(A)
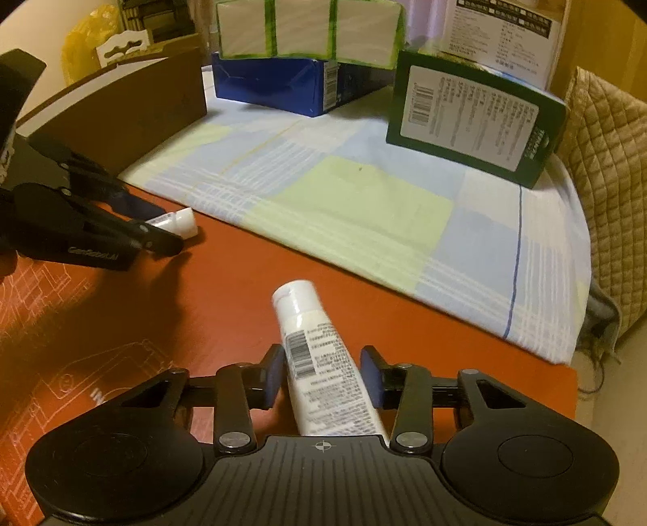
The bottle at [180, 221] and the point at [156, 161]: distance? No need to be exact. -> about 17cm
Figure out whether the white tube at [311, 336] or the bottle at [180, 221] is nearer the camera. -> the white tube
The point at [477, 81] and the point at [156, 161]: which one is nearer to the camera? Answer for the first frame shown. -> the point at [477, 81]
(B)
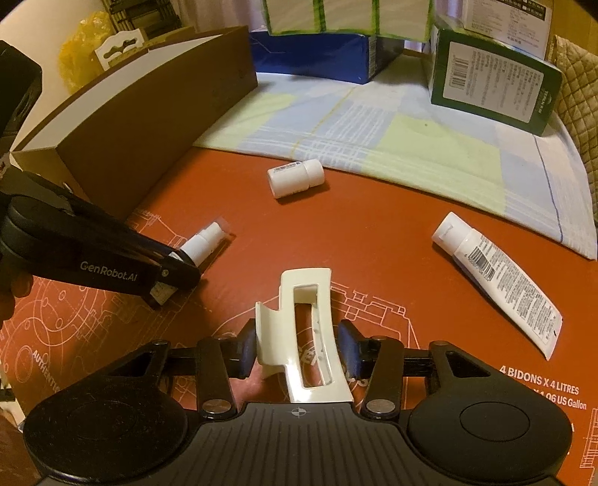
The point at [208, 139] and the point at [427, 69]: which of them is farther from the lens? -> the point at [427, 69]
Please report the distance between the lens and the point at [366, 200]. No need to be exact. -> about 24cm
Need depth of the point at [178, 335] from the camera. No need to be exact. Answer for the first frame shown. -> about 18cm
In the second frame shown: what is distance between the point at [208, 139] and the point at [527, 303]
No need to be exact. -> about 39cm
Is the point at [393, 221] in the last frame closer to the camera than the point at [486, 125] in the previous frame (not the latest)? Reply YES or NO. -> YES
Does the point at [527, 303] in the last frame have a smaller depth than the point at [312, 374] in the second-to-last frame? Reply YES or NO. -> NO
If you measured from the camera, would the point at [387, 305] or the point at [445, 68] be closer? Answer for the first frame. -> the point at [387, 305]
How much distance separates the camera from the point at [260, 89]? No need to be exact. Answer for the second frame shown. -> about 40cm
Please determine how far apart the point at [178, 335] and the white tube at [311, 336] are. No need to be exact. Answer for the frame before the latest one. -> about 10cm
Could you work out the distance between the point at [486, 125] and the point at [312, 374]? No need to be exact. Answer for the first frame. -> about 32cm
